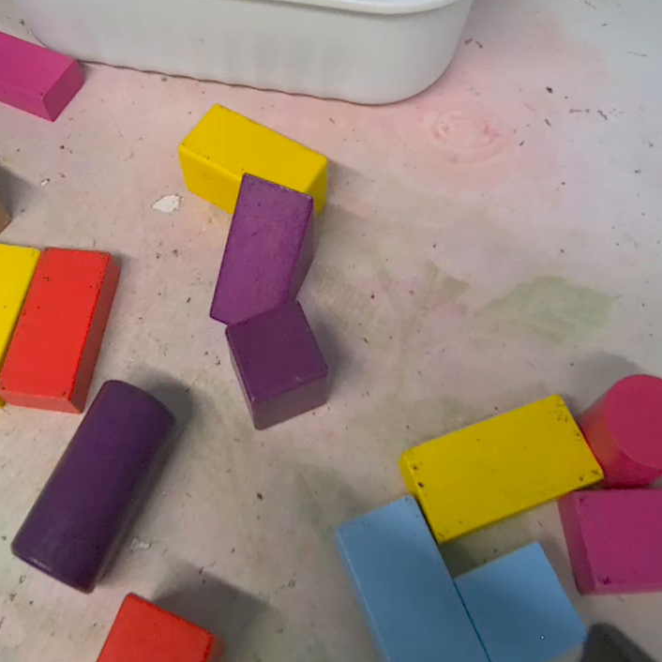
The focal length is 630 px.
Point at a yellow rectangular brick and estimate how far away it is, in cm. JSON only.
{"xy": [510, 463], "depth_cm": 21.4}
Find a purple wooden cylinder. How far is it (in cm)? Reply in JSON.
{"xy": [85, 505], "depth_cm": 20.2}
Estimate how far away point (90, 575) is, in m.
0.199
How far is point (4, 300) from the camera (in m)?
0.251
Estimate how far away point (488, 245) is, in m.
0.271
